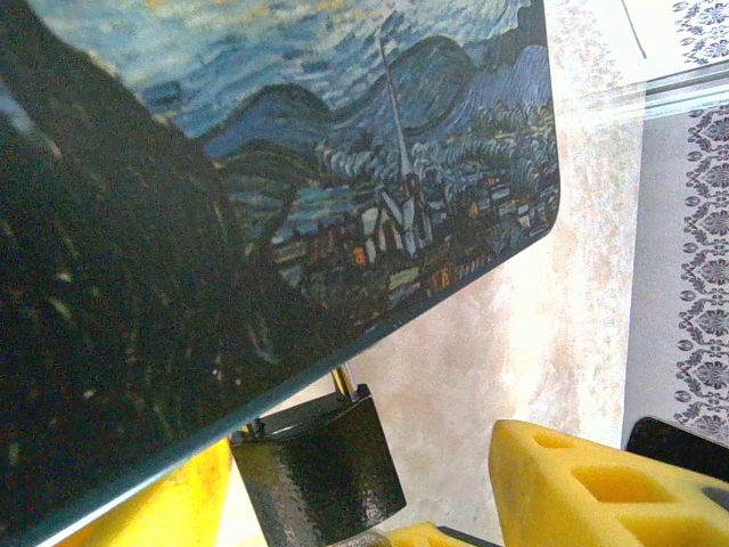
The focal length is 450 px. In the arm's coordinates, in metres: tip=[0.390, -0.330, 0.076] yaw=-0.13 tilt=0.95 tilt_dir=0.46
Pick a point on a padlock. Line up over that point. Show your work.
Padlock: at (314, 460)
Where the gripper would land: (360, 440)
Offset right in the image ≈ -0.013 m
Offset up in the image ≈ 0.000 m
Image right, in the arm's axes = (cos(yaw), sin(yaw)) = (cos(-0.13), sin(-0.13)) = (0.992, -0.130)
Image up, in the arm's axes = (-sin(yaw), cos(yaw)) = (0.130, 0.992)
Move = offset right × image right + offset up × image up = -0.013 × (0.992, -0.130) + 0.000 × (0.130, 0.992) = (-0.013, 0.002) m
Goal = tip + move = (0.390, -0.330) + (-0.013, 0.002) = (0.377, -0.328) m
Distance to move = √((-0.013)² + 0.002²) = 0.013 m
Lined up before moving (within 0.02 m)? 0.013 < 0.02, so yes
